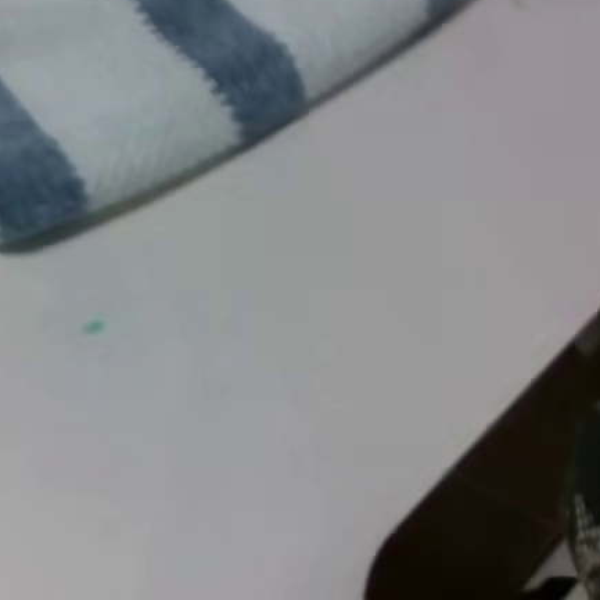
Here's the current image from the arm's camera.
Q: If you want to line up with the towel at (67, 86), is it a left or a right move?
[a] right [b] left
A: [b] left
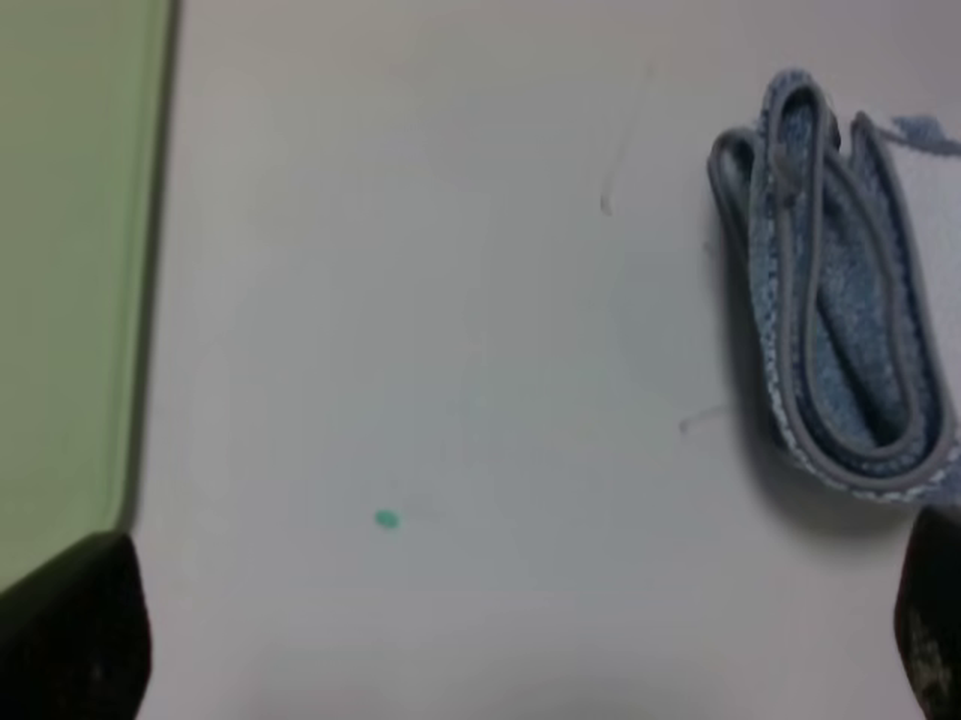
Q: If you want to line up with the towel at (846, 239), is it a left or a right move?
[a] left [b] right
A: [b] right
